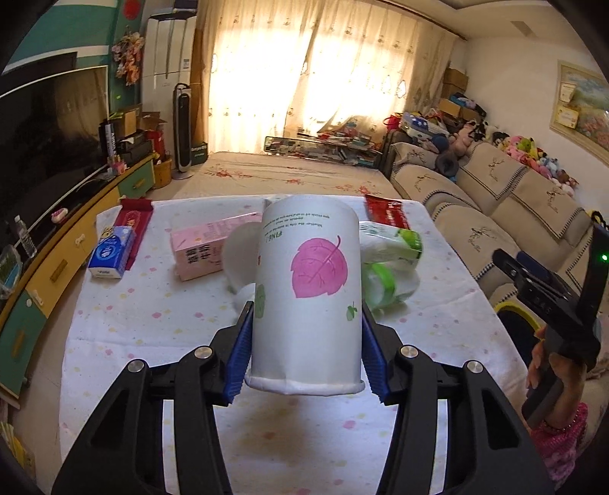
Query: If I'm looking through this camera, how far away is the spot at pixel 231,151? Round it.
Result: Its depth is about 2.5 metres.
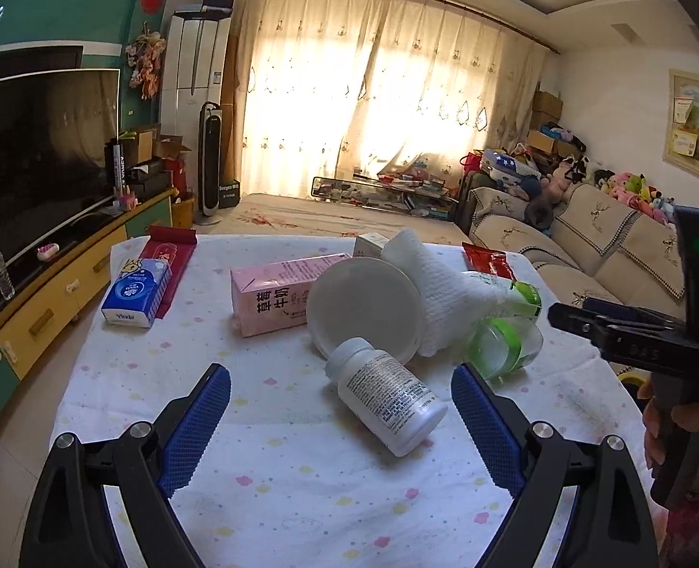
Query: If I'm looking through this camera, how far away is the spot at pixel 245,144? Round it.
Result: Its depth is about 2.4 metres.
